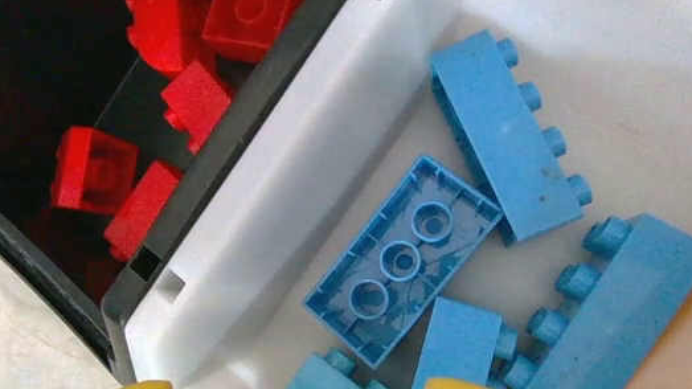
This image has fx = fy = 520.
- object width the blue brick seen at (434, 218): 1.2 inches
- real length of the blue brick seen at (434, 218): 2.4 inches
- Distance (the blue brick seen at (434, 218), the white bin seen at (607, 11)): 2.8 inches
